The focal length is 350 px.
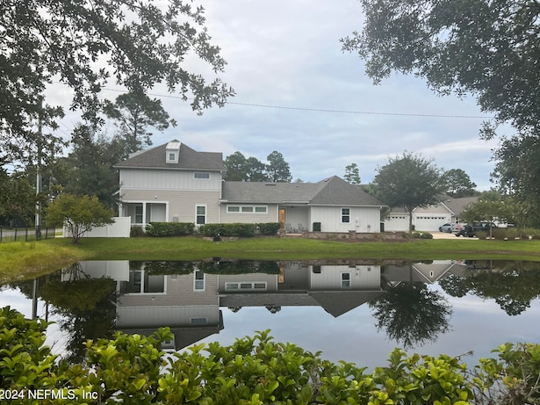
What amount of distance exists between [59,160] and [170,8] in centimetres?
433

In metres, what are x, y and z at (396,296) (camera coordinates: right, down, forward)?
(3.71, 2.76, 10.35)

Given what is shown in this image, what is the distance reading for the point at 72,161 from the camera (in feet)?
103

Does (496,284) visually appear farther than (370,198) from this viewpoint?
No

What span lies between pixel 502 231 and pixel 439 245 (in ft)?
36.4

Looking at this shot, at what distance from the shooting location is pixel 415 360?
326 cm

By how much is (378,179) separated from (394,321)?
25.4 meters

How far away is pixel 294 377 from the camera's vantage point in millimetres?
2864

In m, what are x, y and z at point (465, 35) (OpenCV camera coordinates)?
(2.82, -2.41, 5.09)

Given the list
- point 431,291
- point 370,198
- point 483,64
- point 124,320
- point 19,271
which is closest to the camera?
point 483,64

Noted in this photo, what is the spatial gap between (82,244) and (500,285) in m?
22.0

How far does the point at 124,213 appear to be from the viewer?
89.5 ft

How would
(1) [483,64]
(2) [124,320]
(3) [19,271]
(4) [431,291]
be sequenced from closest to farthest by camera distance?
(1) [483,64] < (2) [124,320] < (4) [431,291] < (3) [19,271]

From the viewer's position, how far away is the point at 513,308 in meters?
9.30

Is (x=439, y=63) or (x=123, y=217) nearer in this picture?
(x=439, y=63)

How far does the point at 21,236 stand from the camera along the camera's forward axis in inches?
1029

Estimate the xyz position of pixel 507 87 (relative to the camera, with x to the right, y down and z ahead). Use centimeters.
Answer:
(374, -181, 555)

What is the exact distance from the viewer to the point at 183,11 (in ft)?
19.7

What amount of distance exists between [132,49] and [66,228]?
21.9 metres

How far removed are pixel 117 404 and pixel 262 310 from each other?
6.53m

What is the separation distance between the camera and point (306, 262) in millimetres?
18780

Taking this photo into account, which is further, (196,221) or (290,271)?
(196,221)

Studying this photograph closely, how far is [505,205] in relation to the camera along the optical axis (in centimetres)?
3241
